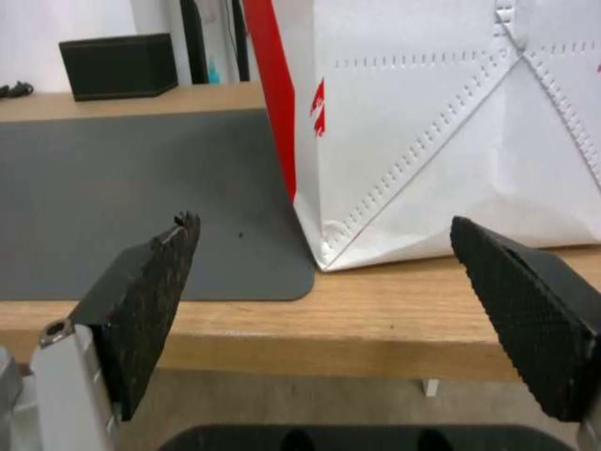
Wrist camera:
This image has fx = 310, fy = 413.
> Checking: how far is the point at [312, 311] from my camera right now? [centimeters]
19 centimeters.
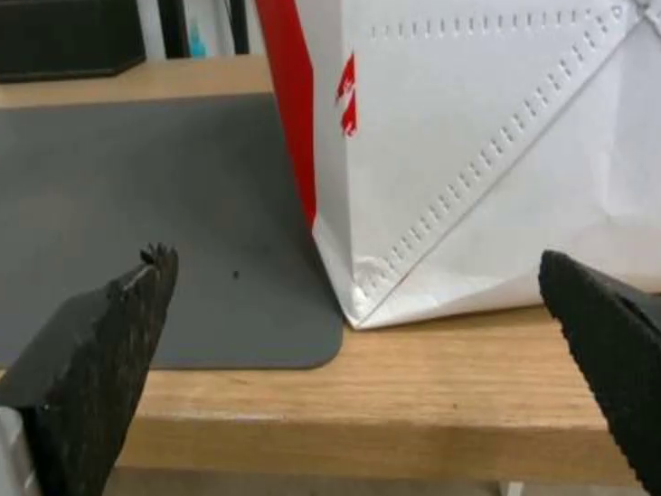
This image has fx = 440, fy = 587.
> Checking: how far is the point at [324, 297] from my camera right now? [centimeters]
24 centimeters.
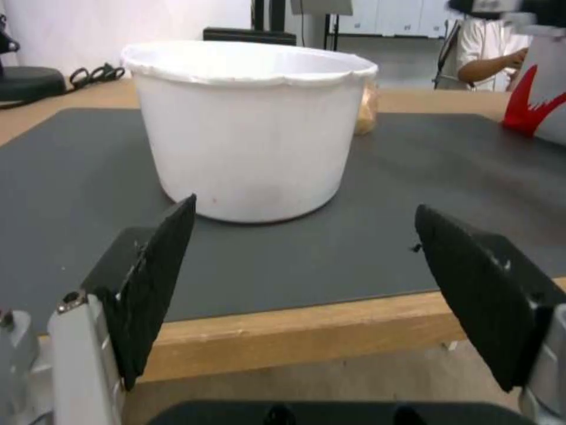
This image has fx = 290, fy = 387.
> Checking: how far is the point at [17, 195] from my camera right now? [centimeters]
25 centimeters.
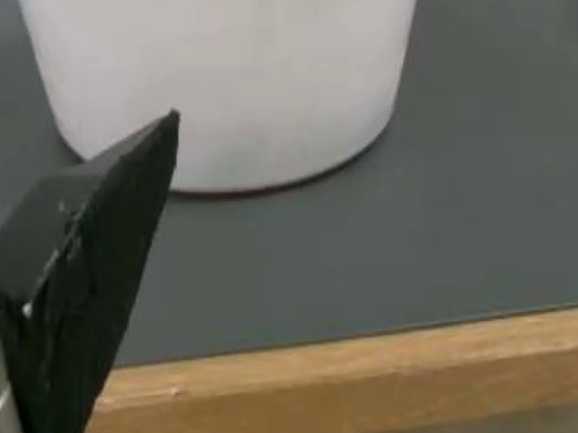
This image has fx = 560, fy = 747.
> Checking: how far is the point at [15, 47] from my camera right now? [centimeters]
39 centimeters.
